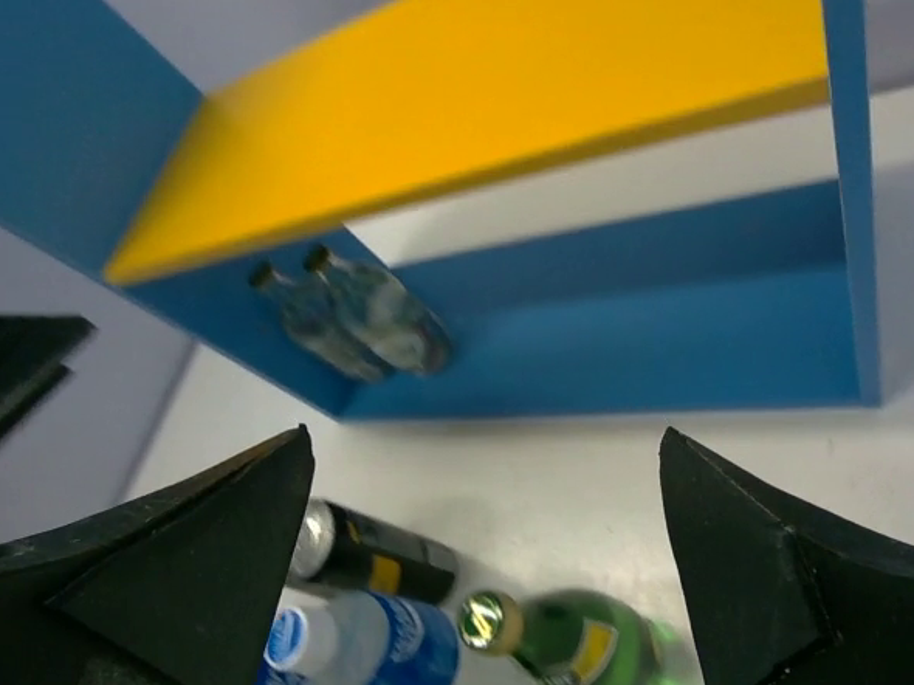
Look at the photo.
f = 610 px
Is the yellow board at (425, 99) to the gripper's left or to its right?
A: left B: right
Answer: A: left
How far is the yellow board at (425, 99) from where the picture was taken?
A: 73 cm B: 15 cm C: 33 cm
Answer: C: 33 cm
